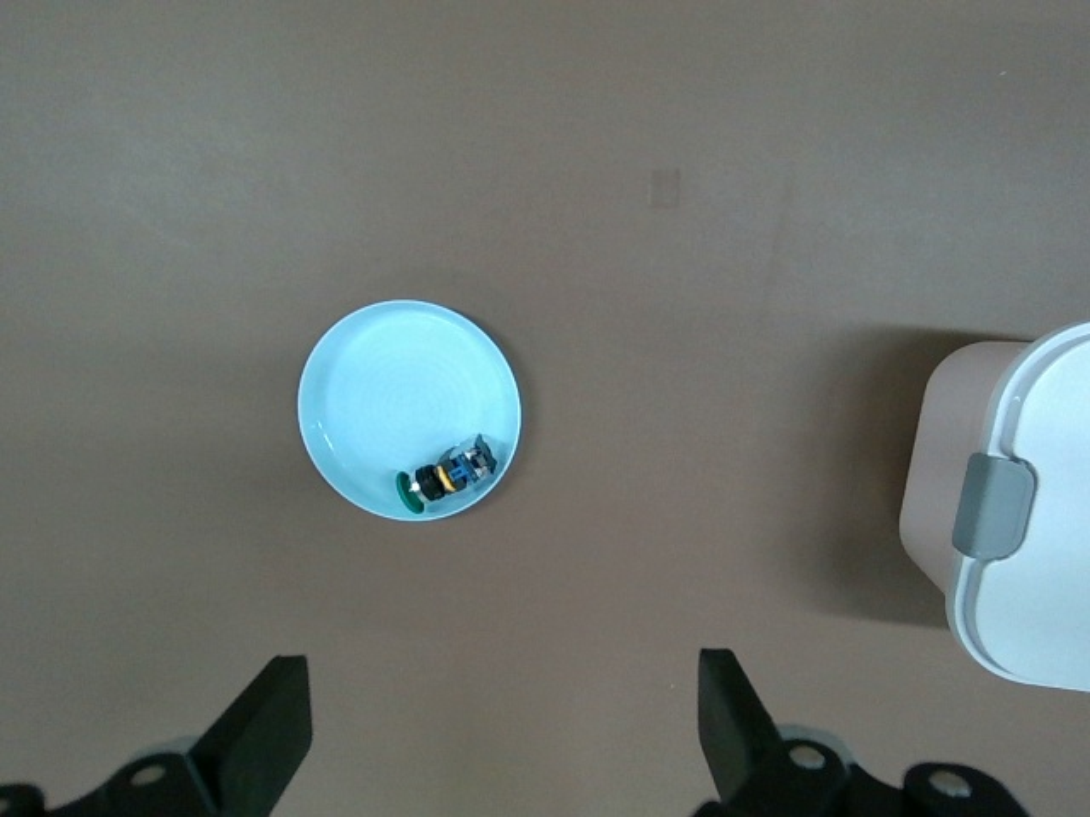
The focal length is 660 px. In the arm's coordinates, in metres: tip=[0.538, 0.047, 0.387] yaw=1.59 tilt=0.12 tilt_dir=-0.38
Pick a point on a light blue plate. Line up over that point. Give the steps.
Light blue plate: pixel (406, 378)
Going straight down, the gripper lands at: (560, 394)
Error right in the image ~ -0.130 m
Error up in the image ~ 0.016 m
Image right, in the arm's axes = (cos(yaw), sin(yaw)) = (cos(1.59), sin(1.59)) = (-0.019, 1.000)
Image up, in the arm's axes = (-sin(yaw), cos(yaw)) = (-1.000, -0.019)
Move = error right * image right + error up * image up = -0.130 * (-0.019, 1.000) + 0.016 * (-1.000, -0.019) = (-0.014, -0.130) m
Goal = tip + move = (0.538, 0.047) + (-0.014, -0.130) = (0.524, -0.083) m
Length of the move = sqrt((-0.014)**2 + (-0.130)**2) = 0.131 m
Already lined up (within 0.02 m)? 0.131 >= 0.02, so no
